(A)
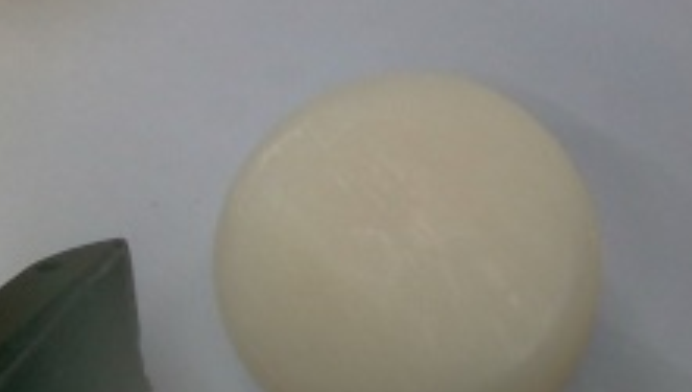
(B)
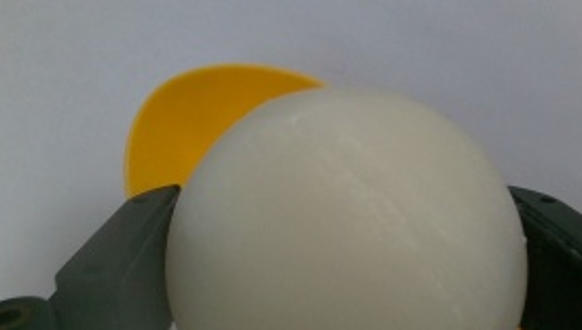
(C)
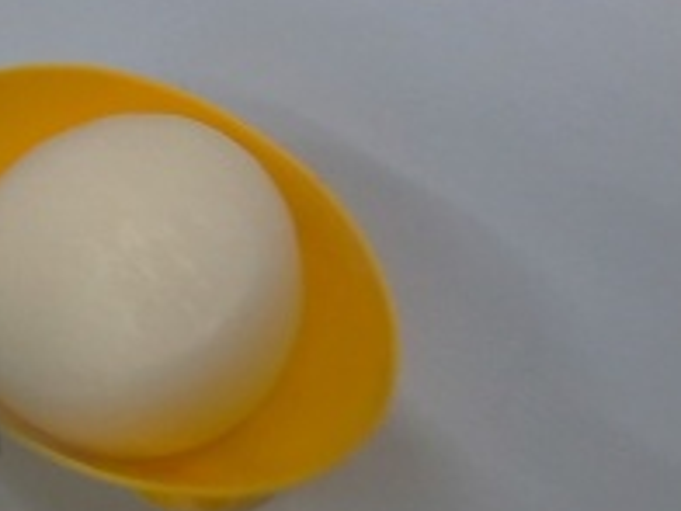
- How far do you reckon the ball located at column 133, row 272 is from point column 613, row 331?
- 116 mm
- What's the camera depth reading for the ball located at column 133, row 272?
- 133 mm
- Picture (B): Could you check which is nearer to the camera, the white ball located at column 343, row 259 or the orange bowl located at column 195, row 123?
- The white ball
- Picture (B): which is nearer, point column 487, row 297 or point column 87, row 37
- Point column 487, row 297
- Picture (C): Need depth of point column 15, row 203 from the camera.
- 141 mm
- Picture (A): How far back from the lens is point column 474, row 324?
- 102 mm
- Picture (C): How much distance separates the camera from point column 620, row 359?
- 182 mm
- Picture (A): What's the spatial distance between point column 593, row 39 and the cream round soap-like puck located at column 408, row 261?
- 84 mm
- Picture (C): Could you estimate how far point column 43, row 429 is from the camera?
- 137 mm
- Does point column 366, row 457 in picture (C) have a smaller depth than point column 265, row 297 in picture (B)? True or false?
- False
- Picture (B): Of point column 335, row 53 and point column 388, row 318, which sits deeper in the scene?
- Point column 335, row 53
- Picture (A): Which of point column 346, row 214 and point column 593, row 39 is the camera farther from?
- Point column 593, row 39
